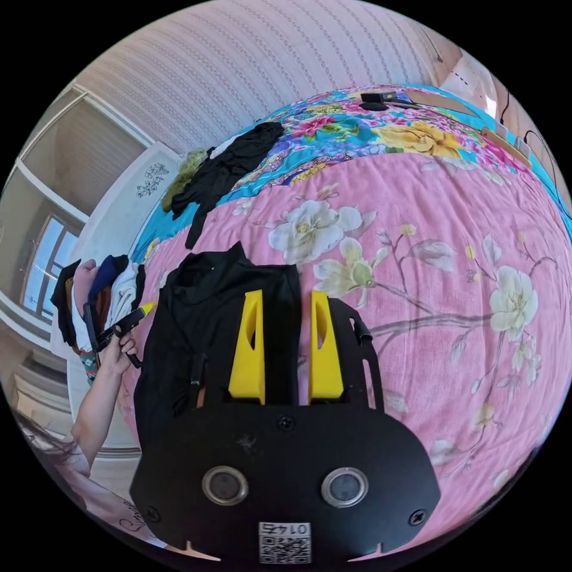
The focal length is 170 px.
55 centimetres: is the surface at <229, 207> farther than that from the camera?
=> no
Which is farther from the spot the photo was taken from, the surface at <202, 271> or the surface at <295, 329>? Reply in plain English.
=> I'd go with the surface at <202, 271>.
Give me the depth of the surface at <272, 195>. Reply in plain English.
=> I'd say 33 centimetres.
Say the depth of the surface at <418, 243>. Reply in plain English.
=> I'd say 15 centimetres.
I need to know if the surface at <410, 236> is closer than 9 centimetres to the camera.
=> no
Checking: how far is the surface at <295, 329> from the surface at <202, 271>? Reply in plain English.
=> Looks like 22 centimetres.
